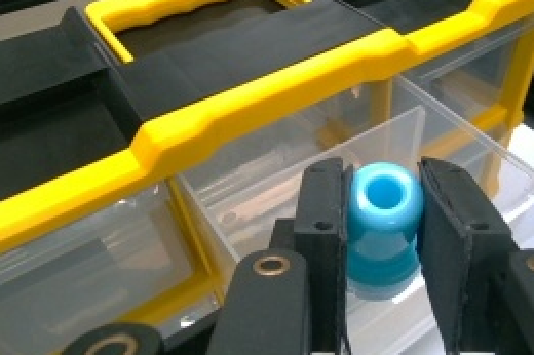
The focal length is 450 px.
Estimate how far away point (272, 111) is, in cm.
19.3
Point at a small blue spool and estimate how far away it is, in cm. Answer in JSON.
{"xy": [385, 206], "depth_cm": 10.5}
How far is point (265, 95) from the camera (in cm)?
18.6
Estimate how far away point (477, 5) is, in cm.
24.6
